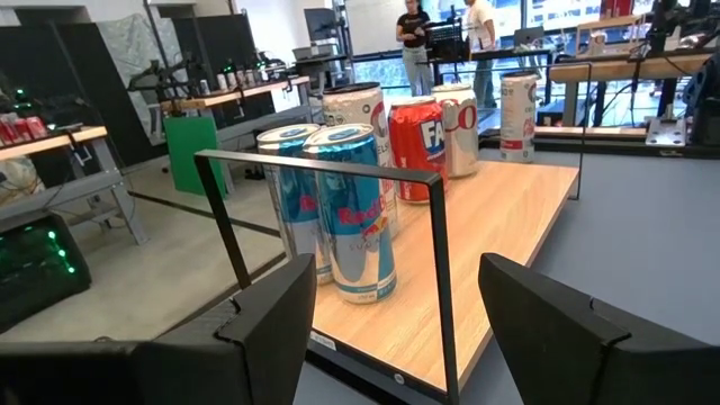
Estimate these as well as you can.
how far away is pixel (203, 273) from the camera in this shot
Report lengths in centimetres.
212.6 centimetres
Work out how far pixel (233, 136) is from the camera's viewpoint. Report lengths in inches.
120.6 inches
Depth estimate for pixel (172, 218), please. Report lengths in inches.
118.5 inches
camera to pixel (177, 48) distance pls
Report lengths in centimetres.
351.1 centimetres
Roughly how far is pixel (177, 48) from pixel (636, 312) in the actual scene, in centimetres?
413.0 centimetres
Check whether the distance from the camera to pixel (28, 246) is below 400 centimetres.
yes
